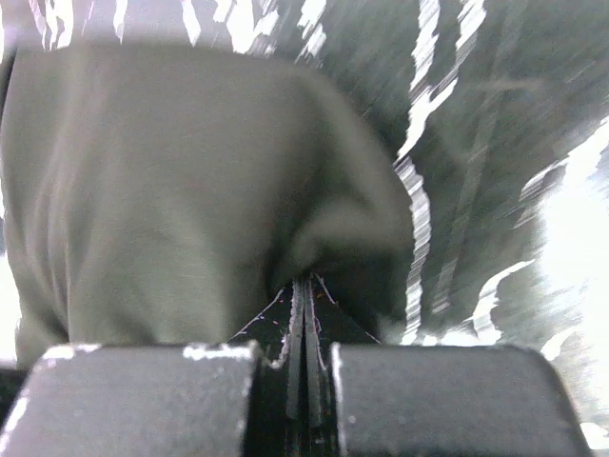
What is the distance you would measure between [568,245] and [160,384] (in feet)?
0.407

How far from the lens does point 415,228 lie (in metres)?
0.132

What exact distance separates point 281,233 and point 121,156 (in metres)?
0.071

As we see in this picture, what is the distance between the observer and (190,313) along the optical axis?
0.458ft

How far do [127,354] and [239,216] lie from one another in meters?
0.097

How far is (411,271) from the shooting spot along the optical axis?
0.448ft

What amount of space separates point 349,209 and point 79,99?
0.128 metres

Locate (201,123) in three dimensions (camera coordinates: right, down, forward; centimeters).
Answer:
(-3.8, -3.9, 13.3)

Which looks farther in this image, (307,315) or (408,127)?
(408,127)

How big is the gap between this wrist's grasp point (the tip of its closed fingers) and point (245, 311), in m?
0.027

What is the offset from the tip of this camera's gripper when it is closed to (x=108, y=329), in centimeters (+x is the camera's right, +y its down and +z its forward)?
(-8.3, 2.2, 0.7)

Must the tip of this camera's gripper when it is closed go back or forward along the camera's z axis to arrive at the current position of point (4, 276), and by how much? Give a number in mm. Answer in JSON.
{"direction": "forward", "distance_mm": 102}

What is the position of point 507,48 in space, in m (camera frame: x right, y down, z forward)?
(0.058, -0.054, 0.107)

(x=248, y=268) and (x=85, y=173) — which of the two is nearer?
(x=248, y=268)

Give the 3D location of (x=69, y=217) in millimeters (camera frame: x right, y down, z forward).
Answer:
(-103, -6, 159)

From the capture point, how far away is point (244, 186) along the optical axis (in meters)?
0.129

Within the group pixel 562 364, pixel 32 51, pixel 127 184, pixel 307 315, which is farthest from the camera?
pixel 32 51

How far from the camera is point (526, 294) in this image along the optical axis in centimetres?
12.2

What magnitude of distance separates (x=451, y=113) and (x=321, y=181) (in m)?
0.047

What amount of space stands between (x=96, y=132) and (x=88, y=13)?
0.063m

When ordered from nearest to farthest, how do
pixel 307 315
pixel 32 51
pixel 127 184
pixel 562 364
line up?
pixel 307 315 → pixel 562 364 → pixel 127 184 → pixel 32 51

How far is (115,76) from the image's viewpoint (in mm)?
149

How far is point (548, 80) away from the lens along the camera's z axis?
0.346ft

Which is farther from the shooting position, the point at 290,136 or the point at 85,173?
the point at 85,173

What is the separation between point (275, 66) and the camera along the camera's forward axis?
0.422 feet

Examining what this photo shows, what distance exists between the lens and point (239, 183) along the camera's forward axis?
129 millimetres

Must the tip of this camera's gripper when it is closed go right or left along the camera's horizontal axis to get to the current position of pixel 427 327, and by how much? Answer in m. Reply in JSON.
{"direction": "right", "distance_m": 0.047}
